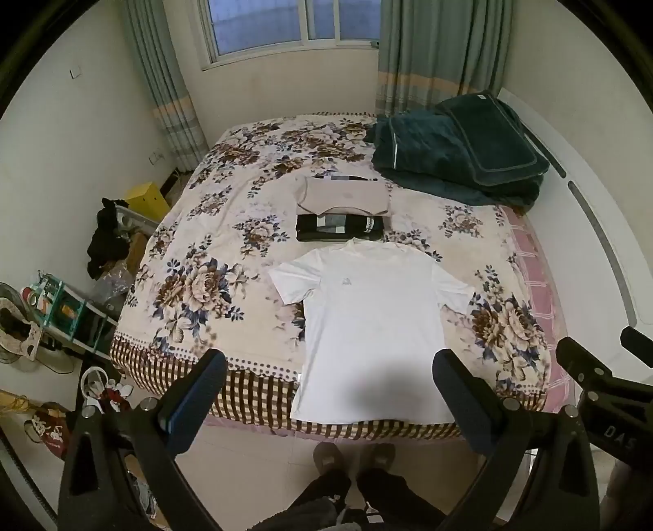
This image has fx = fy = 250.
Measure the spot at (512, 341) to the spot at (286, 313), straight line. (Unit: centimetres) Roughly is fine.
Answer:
Roughly 78 centimetres.
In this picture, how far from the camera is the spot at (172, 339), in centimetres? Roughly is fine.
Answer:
76 centimetres, roughly.
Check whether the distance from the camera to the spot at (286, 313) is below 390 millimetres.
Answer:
nope
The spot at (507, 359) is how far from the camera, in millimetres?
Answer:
Around 645 millimetres.
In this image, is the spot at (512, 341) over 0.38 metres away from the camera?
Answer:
yep
